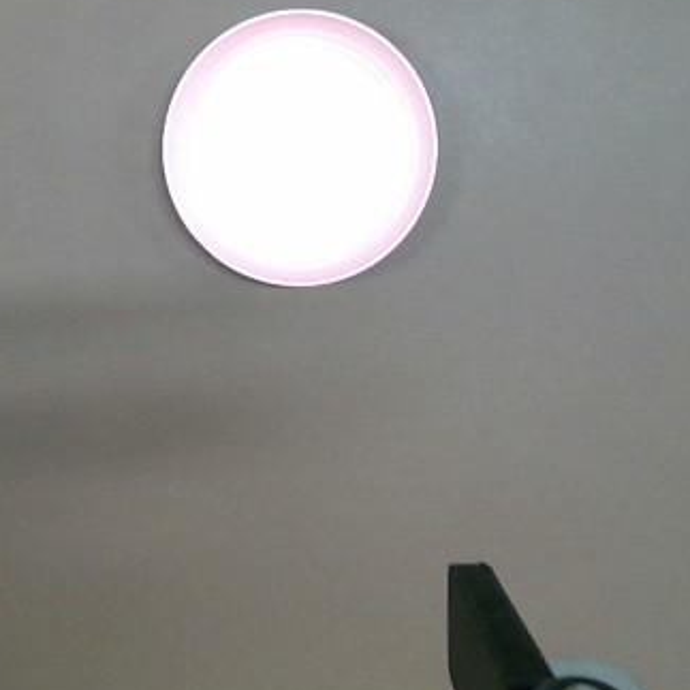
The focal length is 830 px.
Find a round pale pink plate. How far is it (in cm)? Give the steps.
Location: (300, 127)
Opposite edges: (300, 11), (300, 285)
Span in the image = 285 - 11 = 274 px
Physical span ≈ 19.4 cm
Depth = focal length × physical span / span in the image = 830 × 19.4 / 274 = 58.8 cm
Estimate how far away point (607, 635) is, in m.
0.648
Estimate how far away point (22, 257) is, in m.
0.624
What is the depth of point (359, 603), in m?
0.650
